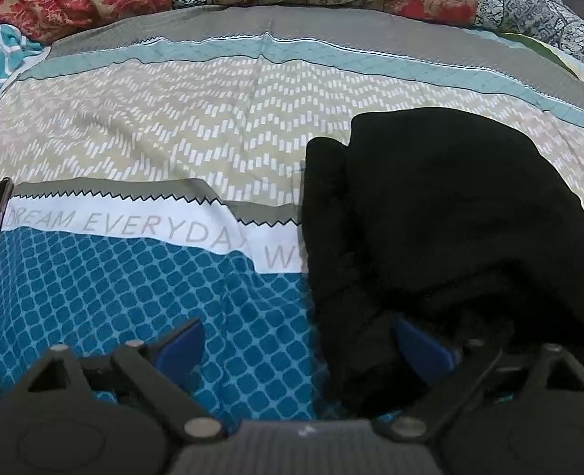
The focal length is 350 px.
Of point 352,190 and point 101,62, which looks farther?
point 101,62

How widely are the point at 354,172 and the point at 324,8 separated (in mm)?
550

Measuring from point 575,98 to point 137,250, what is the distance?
75.6 centimetres

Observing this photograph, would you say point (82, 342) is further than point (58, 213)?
No

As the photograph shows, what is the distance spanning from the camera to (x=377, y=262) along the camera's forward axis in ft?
0.53

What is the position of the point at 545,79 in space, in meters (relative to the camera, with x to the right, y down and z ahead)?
(0.494, -0.314, 0.495)

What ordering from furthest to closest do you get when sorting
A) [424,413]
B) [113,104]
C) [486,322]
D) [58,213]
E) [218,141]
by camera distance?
[113,104]
[218,141]
[58,213]
[486,322]
[424,413]

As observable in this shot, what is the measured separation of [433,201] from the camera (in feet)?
0.57

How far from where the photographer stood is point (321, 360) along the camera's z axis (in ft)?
0.61

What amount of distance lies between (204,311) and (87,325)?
76 mm

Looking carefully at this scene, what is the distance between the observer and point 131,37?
0.49 metres

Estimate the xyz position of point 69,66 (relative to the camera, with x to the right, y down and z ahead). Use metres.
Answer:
(-0.374, -0.285, 0.442)

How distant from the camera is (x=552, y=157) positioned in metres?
0.32

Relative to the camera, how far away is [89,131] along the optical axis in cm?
30.6

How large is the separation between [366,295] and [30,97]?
1.774 ft

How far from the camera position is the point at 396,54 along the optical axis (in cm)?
47.6

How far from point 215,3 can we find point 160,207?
0.53 metres

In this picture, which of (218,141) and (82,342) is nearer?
(82,342)

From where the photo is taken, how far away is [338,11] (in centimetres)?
57.1

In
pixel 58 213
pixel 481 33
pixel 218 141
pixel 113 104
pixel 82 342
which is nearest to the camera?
pixel 82 342

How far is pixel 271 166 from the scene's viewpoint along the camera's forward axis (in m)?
0.29

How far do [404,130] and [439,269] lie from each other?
0.378ft

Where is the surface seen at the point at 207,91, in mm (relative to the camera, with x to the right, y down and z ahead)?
(-95, -161, 356)
